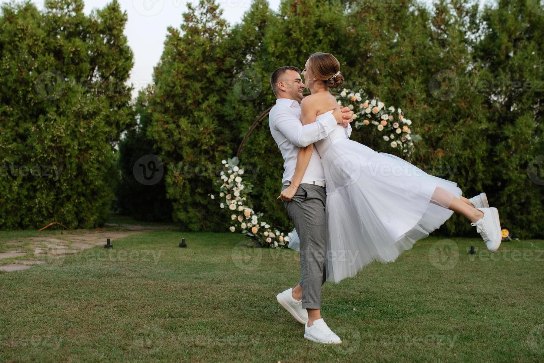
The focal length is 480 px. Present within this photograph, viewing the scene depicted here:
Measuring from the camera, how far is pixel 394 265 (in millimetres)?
5844

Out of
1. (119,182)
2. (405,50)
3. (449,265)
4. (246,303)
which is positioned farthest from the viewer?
(119,182)

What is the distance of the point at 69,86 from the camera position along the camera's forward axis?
994 cm

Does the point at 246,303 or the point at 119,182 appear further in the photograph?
the point at 119,182

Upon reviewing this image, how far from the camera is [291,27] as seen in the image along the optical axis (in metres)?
8.74

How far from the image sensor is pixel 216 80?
10.0 metres

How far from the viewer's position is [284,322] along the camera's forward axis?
3412mm

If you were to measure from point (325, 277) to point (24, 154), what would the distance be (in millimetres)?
8377

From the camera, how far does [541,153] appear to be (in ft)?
28.2

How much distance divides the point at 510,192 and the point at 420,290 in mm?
5165

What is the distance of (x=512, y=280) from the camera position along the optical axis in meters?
4.84

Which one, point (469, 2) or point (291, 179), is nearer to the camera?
point (291, 179)

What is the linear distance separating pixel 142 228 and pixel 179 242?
11.1ft

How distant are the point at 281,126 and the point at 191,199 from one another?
7.03 meters

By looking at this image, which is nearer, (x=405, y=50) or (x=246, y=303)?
(x=246, y=303)

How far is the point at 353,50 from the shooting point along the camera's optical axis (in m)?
8.96

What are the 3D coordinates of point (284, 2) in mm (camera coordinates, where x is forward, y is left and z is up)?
(9000, -239, 3363)

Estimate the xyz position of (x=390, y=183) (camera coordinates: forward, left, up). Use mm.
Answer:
(2982, -733, -13)

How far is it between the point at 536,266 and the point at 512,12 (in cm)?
561

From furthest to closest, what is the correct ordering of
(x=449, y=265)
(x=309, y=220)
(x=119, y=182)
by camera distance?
(x=119, y=182)
(x=449, y=265)
(x=309, y=220)

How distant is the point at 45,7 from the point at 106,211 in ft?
14.9

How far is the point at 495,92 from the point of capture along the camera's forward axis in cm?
912

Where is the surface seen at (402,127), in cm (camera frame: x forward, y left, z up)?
(743, -202, 83)
